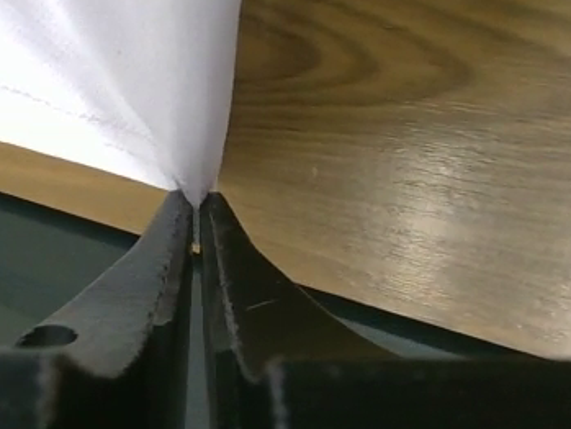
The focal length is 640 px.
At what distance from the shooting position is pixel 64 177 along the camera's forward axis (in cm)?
18.8

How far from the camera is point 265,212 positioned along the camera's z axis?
6.79 inches

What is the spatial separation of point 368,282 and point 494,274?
33 millimetres

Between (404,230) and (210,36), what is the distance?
6.7 centimetres

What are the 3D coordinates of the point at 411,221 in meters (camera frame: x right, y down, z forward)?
(0.030, 0.001, 0.157)

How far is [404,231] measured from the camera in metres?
0.160

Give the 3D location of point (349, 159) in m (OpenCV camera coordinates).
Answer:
(0.015, -0.014, 0.152)

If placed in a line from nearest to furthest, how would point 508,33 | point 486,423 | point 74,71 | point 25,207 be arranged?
point 486,423 < point 508,33 < point 74,71 < point 25,207

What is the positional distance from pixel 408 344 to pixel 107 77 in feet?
0.366

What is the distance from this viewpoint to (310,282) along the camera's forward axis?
0.183 metres

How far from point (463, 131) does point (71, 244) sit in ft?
0.439

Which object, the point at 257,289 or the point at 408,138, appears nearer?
the point at 257,289

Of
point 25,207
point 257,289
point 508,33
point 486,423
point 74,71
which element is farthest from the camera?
point 25,207

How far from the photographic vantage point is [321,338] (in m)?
0.070

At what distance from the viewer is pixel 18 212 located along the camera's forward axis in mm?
209

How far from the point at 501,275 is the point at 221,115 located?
0.078 metres

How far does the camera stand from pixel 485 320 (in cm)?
16.9

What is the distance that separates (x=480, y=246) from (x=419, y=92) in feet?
0.139

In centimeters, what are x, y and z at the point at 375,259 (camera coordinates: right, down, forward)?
(2.3, 1.1, 16.9)

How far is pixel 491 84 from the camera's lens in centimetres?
12.9

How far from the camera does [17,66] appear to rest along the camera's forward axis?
6.12 inches

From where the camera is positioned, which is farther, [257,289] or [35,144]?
[35,144]

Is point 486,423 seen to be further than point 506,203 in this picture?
No
